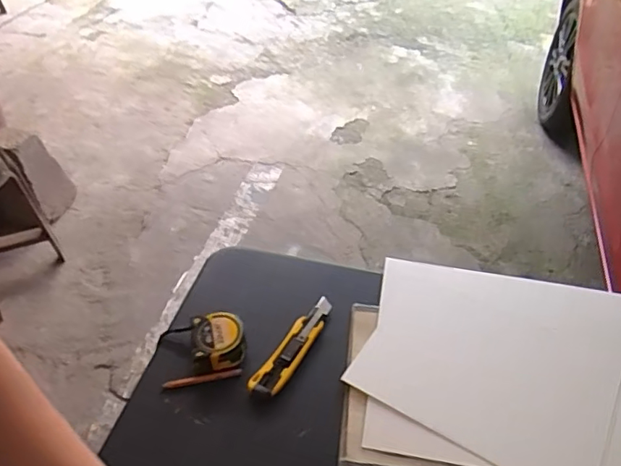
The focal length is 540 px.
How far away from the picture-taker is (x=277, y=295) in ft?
2.609

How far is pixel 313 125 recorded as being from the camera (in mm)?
2564

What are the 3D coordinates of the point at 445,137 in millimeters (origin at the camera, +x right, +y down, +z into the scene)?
(609, -429, 2442)

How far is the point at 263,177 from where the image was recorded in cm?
218.5

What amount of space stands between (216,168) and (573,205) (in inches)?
55.77

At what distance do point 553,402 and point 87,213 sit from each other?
1779 mm

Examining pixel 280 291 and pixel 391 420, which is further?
pixel 280 291

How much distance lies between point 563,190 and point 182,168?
5.112 feet

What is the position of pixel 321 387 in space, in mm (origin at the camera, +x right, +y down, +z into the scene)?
(14, 186, 653)

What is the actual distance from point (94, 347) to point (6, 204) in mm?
506

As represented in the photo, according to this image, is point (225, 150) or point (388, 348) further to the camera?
point (225, 150)

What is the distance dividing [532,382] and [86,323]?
4.449 ft

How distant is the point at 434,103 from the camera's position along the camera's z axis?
2.671 meters

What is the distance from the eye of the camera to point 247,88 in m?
2.791

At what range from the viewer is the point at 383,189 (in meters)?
2.175

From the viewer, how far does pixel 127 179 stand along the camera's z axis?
7.108 feet

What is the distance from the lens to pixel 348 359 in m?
0.669

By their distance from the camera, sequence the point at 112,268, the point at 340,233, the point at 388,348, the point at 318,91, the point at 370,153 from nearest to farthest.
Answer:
the point at 388,348
the point at 112,268
the point at 340,233
the point at 370,153
the point at 318,91

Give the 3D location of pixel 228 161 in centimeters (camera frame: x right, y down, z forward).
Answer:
(-34.3, -30.1, 226.0)

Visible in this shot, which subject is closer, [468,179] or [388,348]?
[388,348]

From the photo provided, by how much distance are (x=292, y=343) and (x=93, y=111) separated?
2.308 metres

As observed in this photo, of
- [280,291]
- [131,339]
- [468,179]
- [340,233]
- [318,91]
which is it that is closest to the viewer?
[280,291]

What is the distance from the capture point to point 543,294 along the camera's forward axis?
761mm
